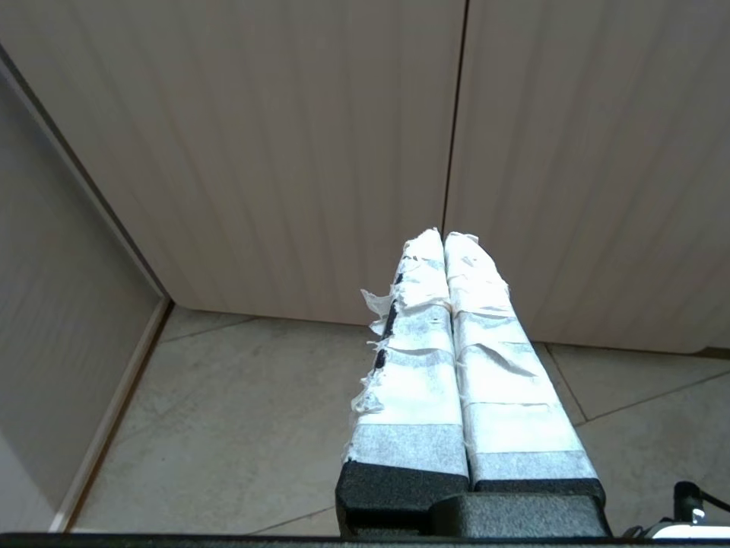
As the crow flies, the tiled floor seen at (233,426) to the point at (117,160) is 0.414m.
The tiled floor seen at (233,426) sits 0.767m from the camera.
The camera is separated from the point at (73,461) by 0.699m.
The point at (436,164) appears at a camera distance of 0.509m.
